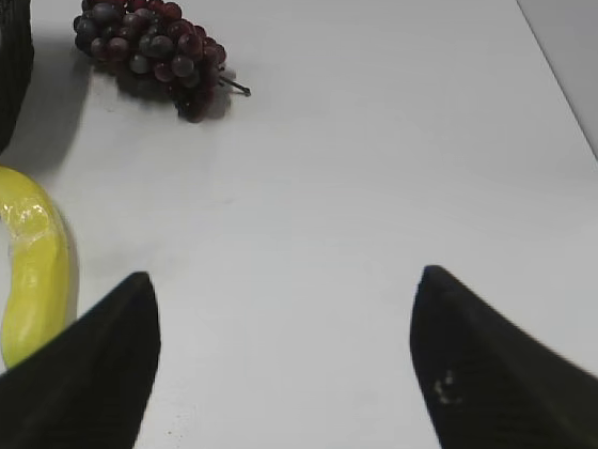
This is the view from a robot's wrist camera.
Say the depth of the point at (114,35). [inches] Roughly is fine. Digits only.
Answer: 17
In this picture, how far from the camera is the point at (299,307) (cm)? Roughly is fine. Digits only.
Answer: 36
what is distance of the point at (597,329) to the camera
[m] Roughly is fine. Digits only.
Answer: 0.35
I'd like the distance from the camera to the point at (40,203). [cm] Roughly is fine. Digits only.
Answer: 37
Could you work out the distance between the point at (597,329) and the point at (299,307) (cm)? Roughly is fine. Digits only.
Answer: 19
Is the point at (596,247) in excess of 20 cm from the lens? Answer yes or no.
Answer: yes
